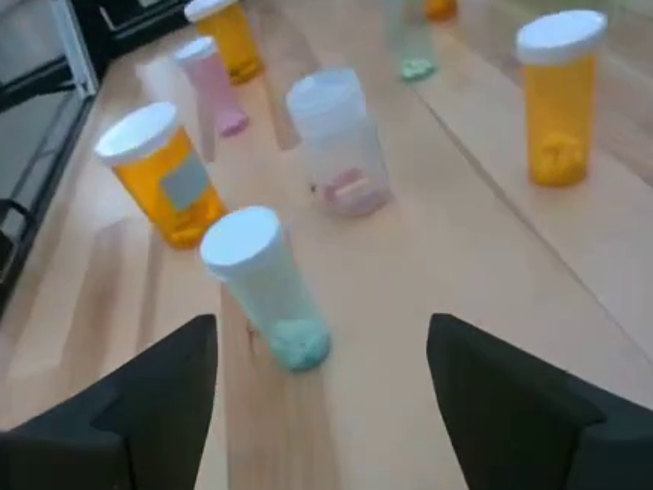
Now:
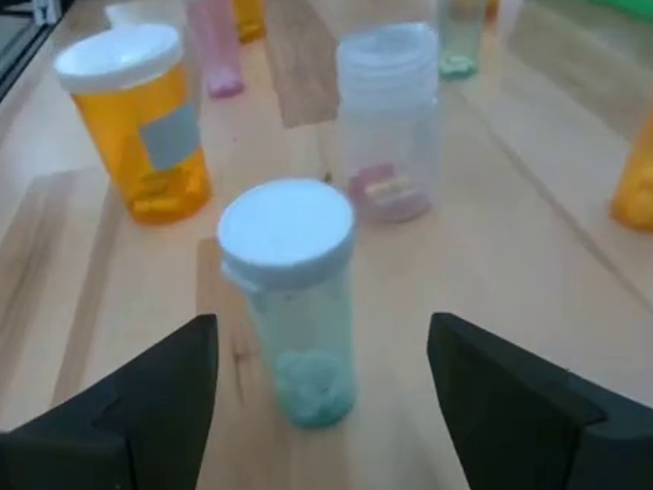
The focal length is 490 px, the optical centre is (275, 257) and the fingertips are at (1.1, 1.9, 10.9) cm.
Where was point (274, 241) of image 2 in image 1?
[230, 249]
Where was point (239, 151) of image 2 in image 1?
[245, 179]
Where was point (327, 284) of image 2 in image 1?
[271, 269]
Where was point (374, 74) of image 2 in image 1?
[315, 112]
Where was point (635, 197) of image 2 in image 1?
[542, 162]
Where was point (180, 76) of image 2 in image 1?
[183, 137]
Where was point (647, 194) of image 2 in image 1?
[550, 157]
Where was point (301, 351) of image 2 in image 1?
[286, 320]
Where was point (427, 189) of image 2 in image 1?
[383, 185]
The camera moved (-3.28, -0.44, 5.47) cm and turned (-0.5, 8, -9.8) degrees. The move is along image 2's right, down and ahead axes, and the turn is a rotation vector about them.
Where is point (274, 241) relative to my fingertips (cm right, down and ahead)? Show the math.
In image 1: (230, 249)
Lens distortion: small
Without the rotation = (230, 249) rotated by (0.5, -8, 9.8) degrees = (162, 231)
Disparity in x = 162 - 274 = -112 px
Pixels from centre = 162 - 275 = -113 px
Depth = (focal length * move right - pixels from centre * move ahead) / disparity = (490 * (-3.28) - (-113) * 5.47) / (-112) = (-1607.2 - (-618.11)) / (-112) = -989.09 / (-112) = 8.8 cm
Right of the camera = (x - centre x) * depth / focal length = (274 - 275) * 8.8 / 490 = 0.0 cm
Down from the camera = (y - centre y) * depth / focal length = (241 - 257) * 8.8 / 490 = -0.3 cm
Offset = (right, down, depth) - fingertips = (0.0, -0.3, 8.8) - (1.1, 1.9, 10.9) = (-1.1, -2.2, -2.1) cm
Would the fingertips close on that exact spot? no
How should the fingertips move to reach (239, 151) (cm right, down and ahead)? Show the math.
In image 1: (245, 179)
Lens distortion: small
Without the rotation = (245, 179) rotated by (0.5, -8, 9.8) degrees = (190, 163)
Disparity in x = 190 - 239 = -49 px
Pixels from centre = 190 - 275 = -85 px
Depth = (focal length * move right - pixels from centre * move ahead) / disparity = (490 * (-3.28) - (-85) * 5.47) / (-49) = (-1607.2 - (-464.95)) / (-49) = -1142.25 / (-49) = 23.3 cm
Right of the camera = (x - centre x) * depth / focal length = (239 - 275) * 23.3 / 490 = -1.7 cm
Down from the camera = (y - centre y) * depth / focal length = (151 - 257) * 23.3 / 490 = -5.0 cm
Offset = (right, down, depth) - fingertips = (-1.7, -5.0, 23.3) - (1.1, 1.9, 10.9) = (-2.8, -6.9, 12.4) cm
Would the fingertips close on that exact spot? no
